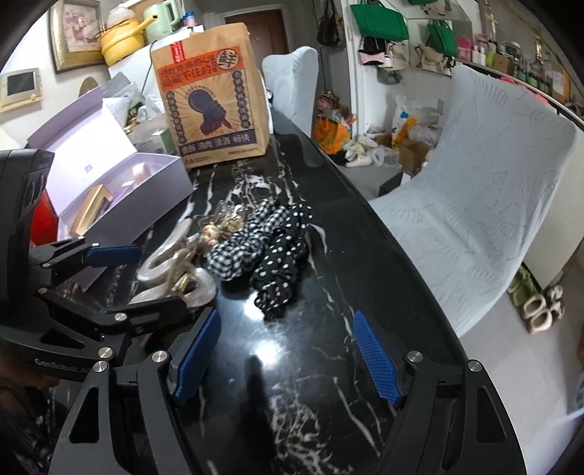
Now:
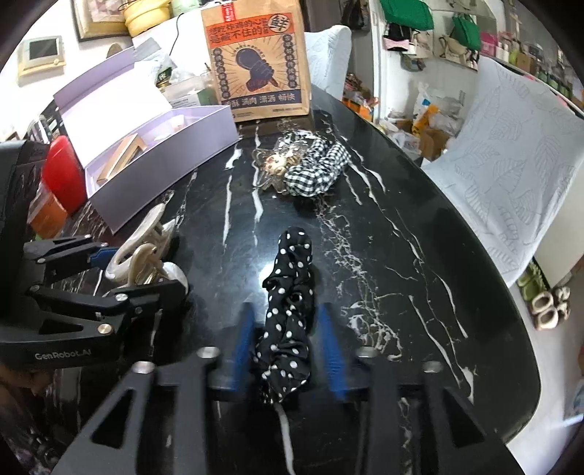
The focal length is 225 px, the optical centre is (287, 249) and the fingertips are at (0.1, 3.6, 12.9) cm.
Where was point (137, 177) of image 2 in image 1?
[102, 235]
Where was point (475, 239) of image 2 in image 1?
[425, 290]
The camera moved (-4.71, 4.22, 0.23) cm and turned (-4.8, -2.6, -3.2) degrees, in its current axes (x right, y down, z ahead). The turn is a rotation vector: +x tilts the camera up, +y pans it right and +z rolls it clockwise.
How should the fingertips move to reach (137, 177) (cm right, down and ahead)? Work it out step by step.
Same point in image 1: (102, 235)
Lens distortion: too large to triangulate
Depth ≈ 21.1 cm
Right of the camera ≈ -17.6 cm
Down from the camera ≈ -8.4 cm
From the fingertips = (right, down, depth) − fingertips = (-17.6, -8.4, 21.1) − (0.1, 3.6, 12.9) = (-17.7, -12.0, 8.2) cm
Between the fingers? no
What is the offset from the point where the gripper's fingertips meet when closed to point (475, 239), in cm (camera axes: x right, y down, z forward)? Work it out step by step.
Same point in image 1: (425, 290)
Lens distortion: too large to triangulate
Depth ≈ 14.3 cm
Right of the camera ≈ 16.1 cm
Down from the camera ≈ -0.9 cm
From the fingertips = (right, down, depth) − fingertips = (16.1, -0.9, 14.3) − (0.1, 3.6, 12.9) = (16.0, -4.5, 1.4) cm
Between the fingers? no
